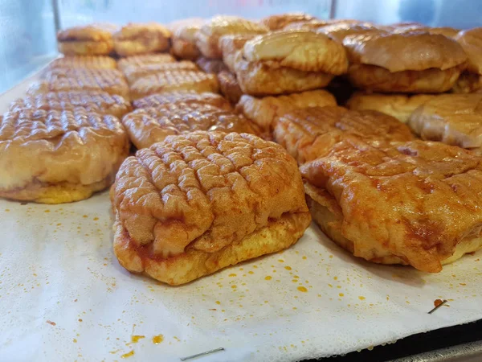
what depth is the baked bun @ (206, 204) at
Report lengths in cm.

Maybe 23.5 cm.

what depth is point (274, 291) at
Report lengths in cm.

Maybe 23.5 cm.

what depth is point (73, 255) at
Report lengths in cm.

Maybe 25.2 cm.

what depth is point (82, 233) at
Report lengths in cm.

Maybe 26.9 cm.

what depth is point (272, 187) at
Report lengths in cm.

Maybe 24.9 cm.

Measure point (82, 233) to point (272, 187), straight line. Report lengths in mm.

Looks like 95 mm.

